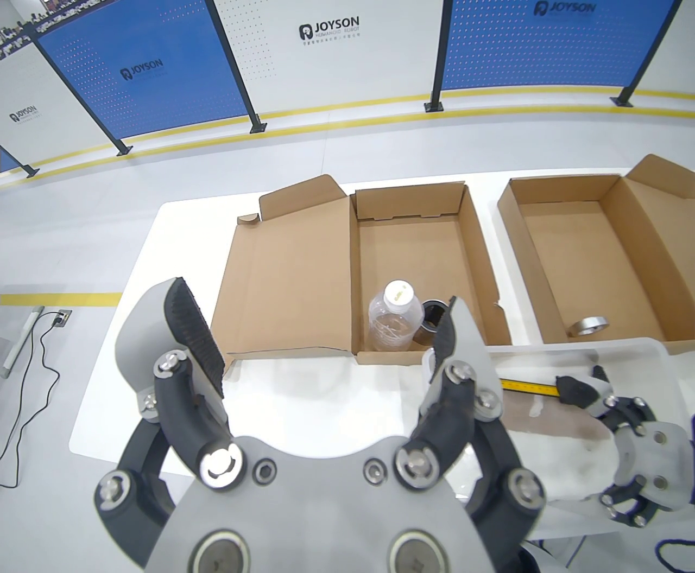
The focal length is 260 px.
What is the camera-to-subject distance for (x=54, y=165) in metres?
2.612

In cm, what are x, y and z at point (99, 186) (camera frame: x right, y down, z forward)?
(-206.2, -92.9, 221.9)

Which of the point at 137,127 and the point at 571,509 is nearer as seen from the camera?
the point at 571,509

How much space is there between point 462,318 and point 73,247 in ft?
8.844

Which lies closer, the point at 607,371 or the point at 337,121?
the point at 607,371

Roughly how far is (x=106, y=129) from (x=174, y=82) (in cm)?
96.5

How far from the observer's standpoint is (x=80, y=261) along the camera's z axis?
1782 millimetres

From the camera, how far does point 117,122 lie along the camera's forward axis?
7.477 feet

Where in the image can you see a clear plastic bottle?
(393, 319)

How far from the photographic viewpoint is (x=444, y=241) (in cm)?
49.9

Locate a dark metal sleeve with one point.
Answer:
[433,319]

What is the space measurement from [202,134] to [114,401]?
2615 millimetres

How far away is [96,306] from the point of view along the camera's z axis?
1.546m

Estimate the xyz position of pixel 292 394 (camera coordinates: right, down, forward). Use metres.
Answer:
(-0.059, 0.170, 0.420)

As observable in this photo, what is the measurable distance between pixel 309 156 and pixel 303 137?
28.4 centimetres

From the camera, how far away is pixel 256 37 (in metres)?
1.712

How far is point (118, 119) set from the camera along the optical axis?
7.394ft

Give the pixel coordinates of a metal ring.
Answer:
(588, 325)

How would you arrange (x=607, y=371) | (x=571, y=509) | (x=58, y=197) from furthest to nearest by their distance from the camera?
(x=58, y=197), (x=607, y=371), (x=571, y=509)

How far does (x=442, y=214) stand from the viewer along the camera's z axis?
52.7cm
